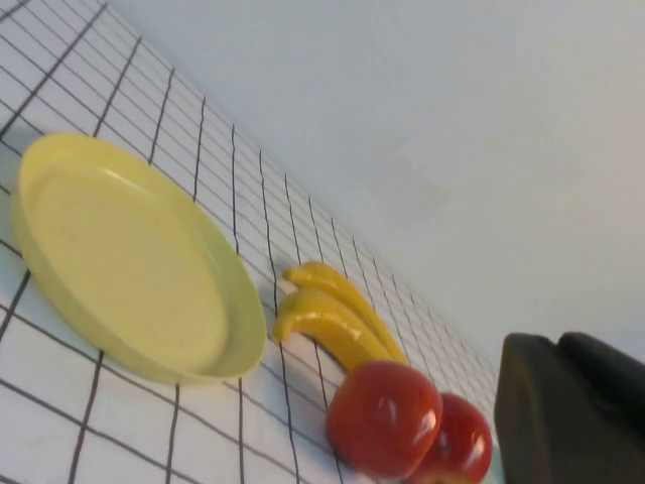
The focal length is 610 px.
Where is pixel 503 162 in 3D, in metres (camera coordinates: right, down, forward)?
(0.250, -0.118, 0.826)

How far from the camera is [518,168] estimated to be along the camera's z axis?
0.832 metres

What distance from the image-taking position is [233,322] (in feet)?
1.370

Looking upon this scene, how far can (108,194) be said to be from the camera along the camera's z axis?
402mm

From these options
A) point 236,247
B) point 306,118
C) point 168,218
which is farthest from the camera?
point 306,118

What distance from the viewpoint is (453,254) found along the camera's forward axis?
903 mm

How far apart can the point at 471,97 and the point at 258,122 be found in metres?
0.271

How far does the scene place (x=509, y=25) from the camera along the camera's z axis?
731 millimetres

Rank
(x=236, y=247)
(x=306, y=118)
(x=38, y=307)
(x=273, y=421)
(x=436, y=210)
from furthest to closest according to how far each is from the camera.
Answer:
(x=436, y=210)
(x=306, y=118)
(x=236, y=247)
(x=273, y=421)
(x=38, y=307)

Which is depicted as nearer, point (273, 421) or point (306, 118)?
point (273, 421)

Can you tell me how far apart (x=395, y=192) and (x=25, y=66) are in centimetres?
51.6

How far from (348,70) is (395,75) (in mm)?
59

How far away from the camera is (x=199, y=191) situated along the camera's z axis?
0.533m

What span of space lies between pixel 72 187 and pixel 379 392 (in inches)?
9.18

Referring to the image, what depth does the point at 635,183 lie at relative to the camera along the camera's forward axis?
854mm

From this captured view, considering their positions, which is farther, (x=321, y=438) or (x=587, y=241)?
(x=587, y=241)

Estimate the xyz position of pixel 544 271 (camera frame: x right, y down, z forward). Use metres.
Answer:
(0.343, 0.033, 0.928)

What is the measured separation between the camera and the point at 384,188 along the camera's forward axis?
83.6 cm

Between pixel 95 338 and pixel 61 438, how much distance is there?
0.052m

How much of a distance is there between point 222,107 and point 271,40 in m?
0.100

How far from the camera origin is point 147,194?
0.435m

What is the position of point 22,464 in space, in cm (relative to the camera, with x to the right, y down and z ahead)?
(-11.0, 8.0, 22.8)

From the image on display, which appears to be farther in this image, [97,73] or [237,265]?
[97,73]
